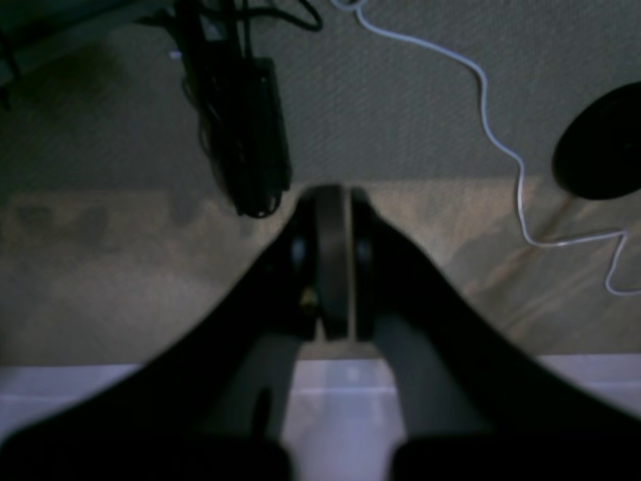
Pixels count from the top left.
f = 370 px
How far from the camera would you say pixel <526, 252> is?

I'd say 75.7 cm.

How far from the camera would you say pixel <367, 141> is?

I'd say 59.7 cm.

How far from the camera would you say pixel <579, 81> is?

I'd say 53.6 cm.

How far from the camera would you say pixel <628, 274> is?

I'd say 80.1 cm.

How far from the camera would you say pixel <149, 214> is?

I'd say 69.0 cm.

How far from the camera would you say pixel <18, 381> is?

I'd say 98.9 cm.

